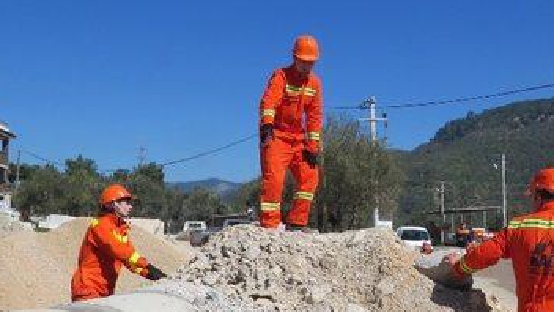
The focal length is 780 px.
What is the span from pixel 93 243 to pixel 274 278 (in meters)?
1.62

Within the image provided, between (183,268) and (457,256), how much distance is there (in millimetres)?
1918

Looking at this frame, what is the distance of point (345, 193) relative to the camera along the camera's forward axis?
35947 mm

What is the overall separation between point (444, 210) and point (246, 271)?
7548 centimetres

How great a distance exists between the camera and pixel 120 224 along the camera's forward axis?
6075mm

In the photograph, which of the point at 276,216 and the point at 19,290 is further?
the point at 19,290

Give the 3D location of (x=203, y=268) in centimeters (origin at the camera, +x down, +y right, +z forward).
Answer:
(78, -50, 537)

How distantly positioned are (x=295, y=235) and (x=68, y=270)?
8.34m

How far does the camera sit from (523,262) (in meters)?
4.54

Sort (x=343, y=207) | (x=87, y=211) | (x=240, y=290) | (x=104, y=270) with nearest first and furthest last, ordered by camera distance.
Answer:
(x=240, y=290) → (x=104, y=270) → (x=343, y=207) → (x=87, y=211)

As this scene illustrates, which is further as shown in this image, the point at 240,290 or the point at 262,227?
the point at 262,227

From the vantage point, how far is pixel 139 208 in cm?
7399

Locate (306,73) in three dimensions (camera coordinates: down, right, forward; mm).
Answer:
(-717, 258, 6808)

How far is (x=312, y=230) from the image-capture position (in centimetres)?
657

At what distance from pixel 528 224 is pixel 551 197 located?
1.12ft

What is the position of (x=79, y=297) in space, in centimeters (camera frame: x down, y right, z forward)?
(106, -148, 591)

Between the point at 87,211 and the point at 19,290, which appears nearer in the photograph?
the point at 19,290

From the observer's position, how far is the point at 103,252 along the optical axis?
5977 mm

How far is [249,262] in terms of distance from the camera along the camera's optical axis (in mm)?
5282

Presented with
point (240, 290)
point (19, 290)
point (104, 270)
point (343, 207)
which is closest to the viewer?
point (240, 290)

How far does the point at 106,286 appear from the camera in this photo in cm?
607

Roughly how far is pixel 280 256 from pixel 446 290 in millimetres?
1163

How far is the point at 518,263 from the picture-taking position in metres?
4.59
